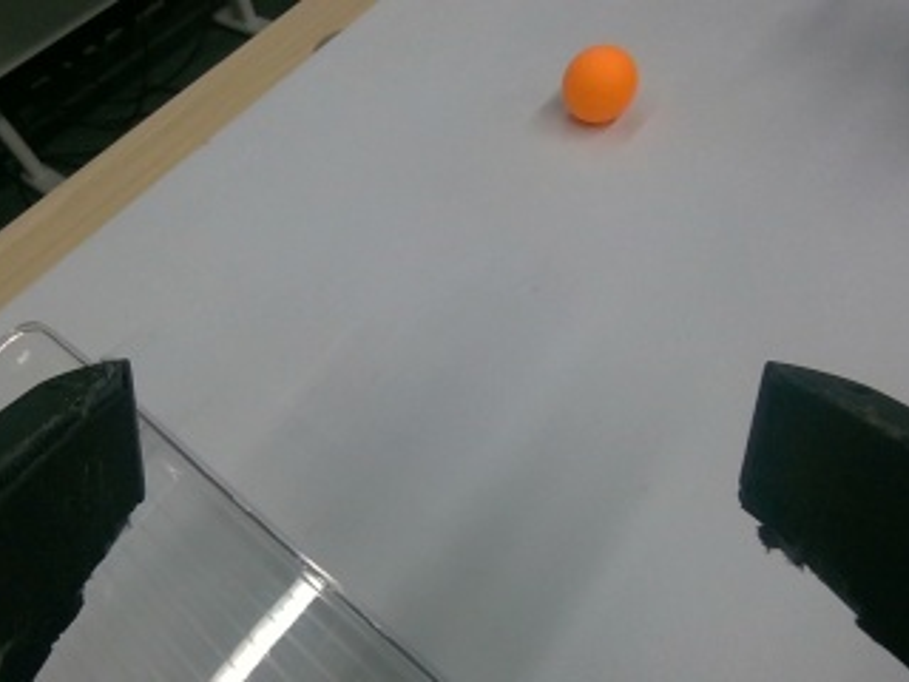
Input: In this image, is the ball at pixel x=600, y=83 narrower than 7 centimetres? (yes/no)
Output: yes
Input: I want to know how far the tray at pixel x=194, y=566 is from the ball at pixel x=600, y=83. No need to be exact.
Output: approximately 31 centimetres
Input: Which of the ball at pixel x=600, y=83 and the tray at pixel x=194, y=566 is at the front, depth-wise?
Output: the tray
